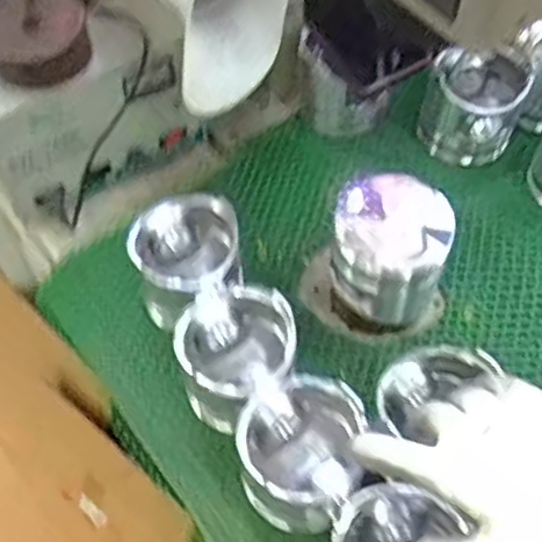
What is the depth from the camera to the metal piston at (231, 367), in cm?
59.5
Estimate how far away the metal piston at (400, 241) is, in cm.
61.2
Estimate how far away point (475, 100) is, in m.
0.69
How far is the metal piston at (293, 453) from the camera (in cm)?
55.5
